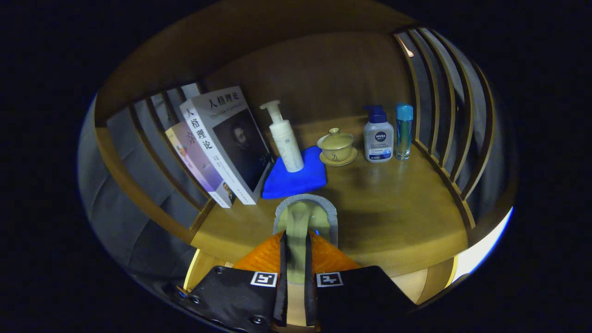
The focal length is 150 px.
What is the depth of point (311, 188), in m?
0.292
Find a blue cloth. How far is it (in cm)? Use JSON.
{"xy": [286, 184], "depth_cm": 29.9}
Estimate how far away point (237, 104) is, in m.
0.278
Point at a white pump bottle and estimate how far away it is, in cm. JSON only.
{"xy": [282, 133], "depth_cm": 28.2}
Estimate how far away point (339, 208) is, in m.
0.242
